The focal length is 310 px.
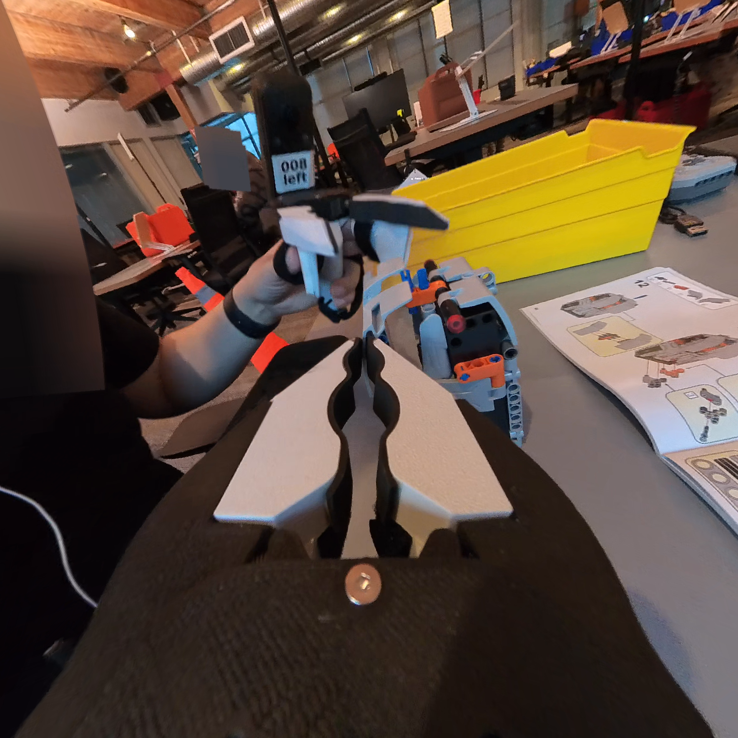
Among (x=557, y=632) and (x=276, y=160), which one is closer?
(x=557, y=632)

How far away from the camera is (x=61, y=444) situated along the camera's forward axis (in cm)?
22.7

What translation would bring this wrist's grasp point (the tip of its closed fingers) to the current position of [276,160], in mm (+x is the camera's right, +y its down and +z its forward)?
(-77, -164, 110)

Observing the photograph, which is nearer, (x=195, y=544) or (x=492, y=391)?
(x=195, y=544)

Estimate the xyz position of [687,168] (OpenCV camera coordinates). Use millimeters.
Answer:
(363, -229, 354)

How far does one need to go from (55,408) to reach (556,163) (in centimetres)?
62.2

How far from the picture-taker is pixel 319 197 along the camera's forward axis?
262 mm

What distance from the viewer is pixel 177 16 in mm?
4259

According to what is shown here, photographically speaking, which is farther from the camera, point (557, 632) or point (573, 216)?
point (573, 216)

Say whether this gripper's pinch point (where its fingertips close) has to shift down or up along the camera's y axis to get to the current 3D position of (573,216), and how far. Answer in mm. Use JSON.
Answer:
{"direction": "up", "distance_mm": 136}

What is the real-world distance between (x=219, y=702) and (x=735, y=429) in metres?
0.240

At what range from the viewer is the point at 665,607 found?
0.124 metres

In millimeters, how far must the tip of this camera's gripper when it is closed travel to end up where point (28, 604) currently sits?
256

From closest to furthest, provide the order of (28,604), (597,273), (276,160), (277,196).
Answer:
(28,604)
(276,160)
(277,196)
(597,273)

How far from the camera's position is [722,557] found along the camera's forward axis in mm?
130

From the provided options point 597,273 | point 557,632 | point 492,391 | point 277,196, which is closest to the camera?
point 557,632

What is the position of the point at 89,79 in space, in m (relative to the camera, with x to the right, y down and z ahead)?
(-4.280, -4.433, 4.739)

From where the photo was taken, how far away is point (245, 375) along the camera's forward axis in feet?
6.290

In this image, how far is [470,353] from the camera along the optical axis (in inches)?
5.87

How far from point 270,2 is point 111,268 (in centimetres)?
229.7

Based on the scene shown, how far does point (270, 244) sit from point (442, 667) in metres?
3.398

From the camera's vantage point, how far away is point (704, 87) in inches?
99.22

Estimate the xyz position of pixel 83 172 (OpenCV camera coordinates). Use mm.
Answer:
(-4351, -2991, 4720)

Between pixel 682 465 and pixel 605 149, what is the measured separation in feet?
1.334

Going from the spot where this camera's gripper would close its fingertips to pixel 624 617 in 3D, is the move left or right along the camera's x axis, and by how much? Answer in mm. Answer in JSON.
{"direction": "right", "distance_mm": 43}

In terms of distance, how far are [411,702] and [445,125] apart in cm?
220.4

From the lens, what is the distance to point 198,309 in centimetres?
307.2
